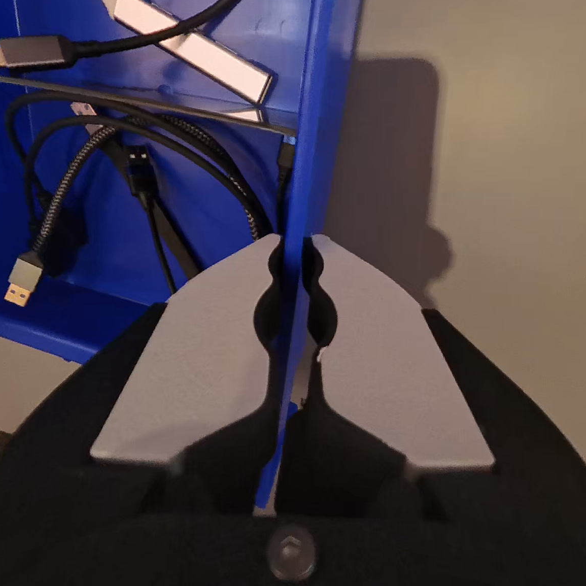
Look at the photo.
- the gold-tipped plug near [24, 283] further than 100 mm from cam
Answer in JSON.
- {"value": true}
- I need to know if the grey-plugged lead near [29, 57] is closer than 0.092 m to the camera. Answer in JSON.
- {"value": false}
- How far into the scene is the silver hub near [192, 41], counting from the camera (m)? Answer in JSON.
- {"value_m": 0.182}
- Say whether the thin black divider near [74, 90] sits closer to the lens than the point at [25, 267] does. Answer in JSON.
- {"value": true}
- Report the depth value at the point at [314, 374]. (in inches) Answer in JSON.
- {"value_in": 3.1}
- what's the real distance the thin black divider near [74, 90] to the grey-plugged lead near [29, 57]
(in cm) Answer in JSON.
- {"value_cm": 3.6}
